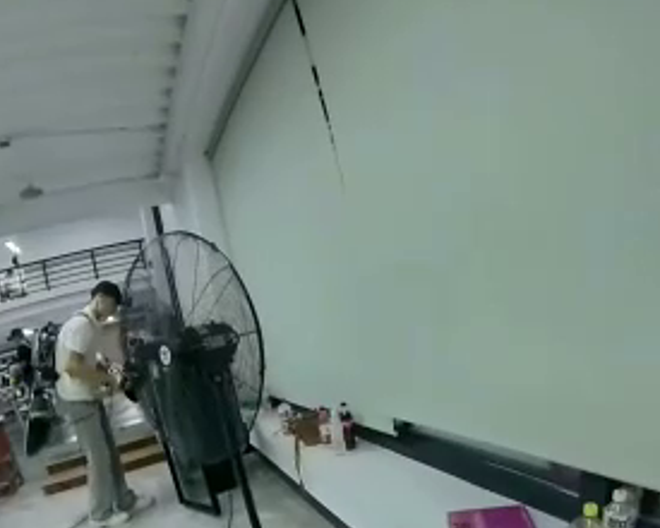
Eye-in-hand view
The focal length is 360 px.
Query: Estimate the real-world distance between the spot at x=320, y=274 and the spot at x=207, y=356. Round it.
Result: 0.8 metres.
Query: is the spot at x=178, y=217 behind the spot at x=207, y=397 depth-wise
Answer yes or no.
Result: Yes.
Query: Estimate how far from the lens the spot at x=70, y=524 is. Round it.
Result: 1.8 metres.
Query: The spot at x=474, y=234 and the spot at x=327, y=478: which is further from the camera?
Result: The spot at x=327, y=478.
